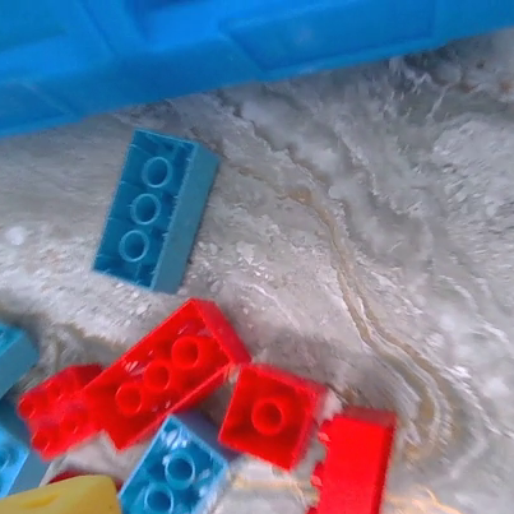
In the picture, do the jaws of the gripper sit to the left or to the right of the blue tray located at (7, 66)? right
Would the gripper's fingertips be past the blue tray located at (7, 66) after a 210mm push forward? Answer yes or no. yes
